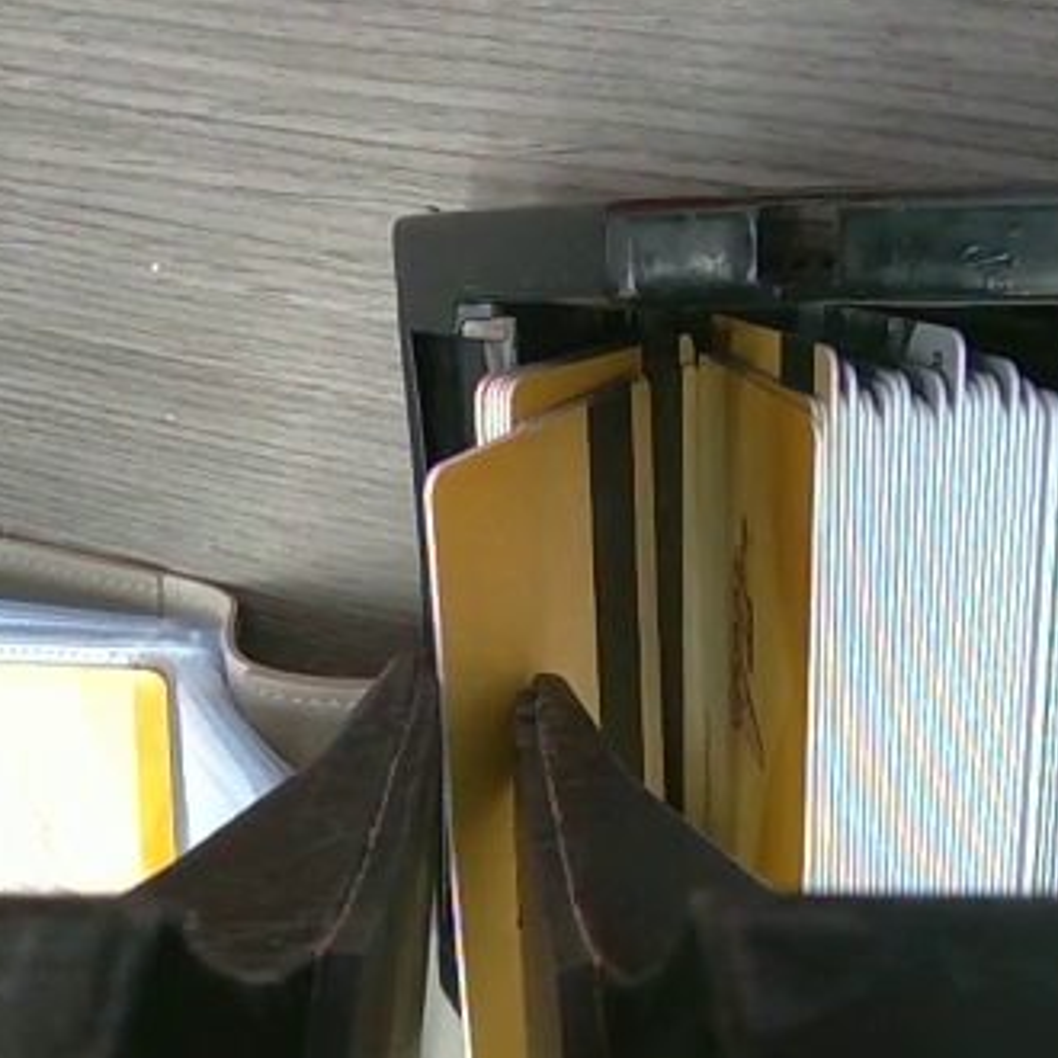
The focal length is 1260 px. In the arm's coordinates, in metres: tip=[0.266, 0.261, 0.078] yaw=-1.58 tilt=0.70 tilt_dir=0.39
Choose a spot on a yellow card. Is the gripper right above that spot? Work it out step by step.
Yellow card: at (17, 777)
Where the gripper would land: (595, 571)
Error right in the image ~ -0.097 m
Error up in the image ~ -0.039 m
Image right, in the arm's axes = (cos(yaw), sin(yaw)) = (cos(-1.58), sin(-1.58)) = (-0.009, -1.000)
Image up, in the arm's axes = (-sin(yaw), cos(yaw)) = (1.000, -0.009)
Move = error right * image right + error up * image up = -0.097 * (-0.009, -1.000) + (-0.039) * (1.000, -0.009) = (-0.038, 0.097) m
Target = tip + move = (0.266, 0.261) + (-0.038, 0.097) = (0.228, 0.358) m
Distance to move = sqrt((-0.038)**2 + 0.097**2) = 0.104 m
Lined up (within 0.02 m)? 0.104 >= 0.02, so no
